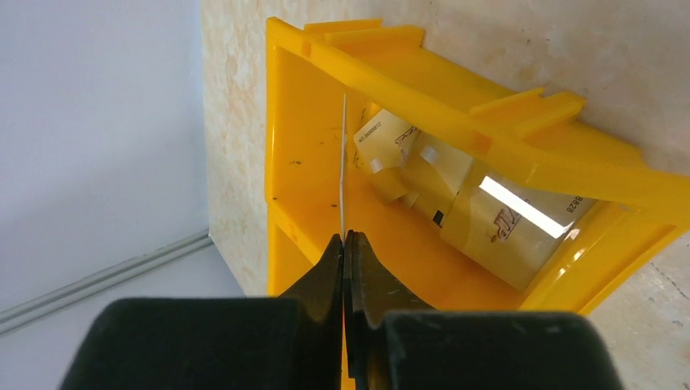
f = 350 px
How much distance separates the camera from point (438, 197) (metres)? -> Around 0.204 m
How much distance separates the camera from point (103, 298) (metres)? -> Around 0.681 m
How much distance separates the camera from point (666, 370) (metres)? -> Around 0.158 m
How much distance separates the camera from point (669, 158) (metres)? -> Around 0.132 m
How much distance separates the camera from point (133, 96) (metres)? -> Around 0.466 m
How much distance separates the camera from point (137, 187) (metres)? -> Around 0.584 m
